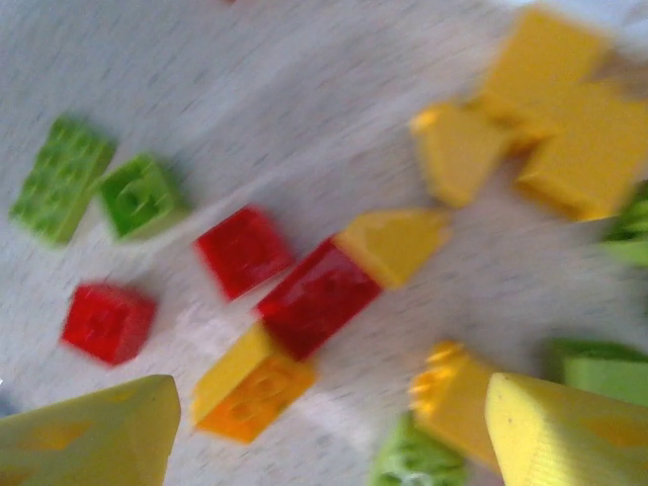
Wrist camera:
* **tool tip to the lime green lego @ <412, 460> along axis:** 1.5 inches
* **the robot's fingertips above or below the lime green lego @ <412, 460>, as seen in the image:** Above
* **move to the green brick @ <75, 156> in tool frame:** 5.1 inches left; 1.0 inches up; 5.2 inches forward
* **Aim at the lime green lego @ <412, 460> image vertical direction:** Down
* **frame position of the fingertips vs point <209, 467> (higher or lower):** Higher
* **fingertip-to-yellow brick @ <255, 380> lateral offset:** 1.2 inches left
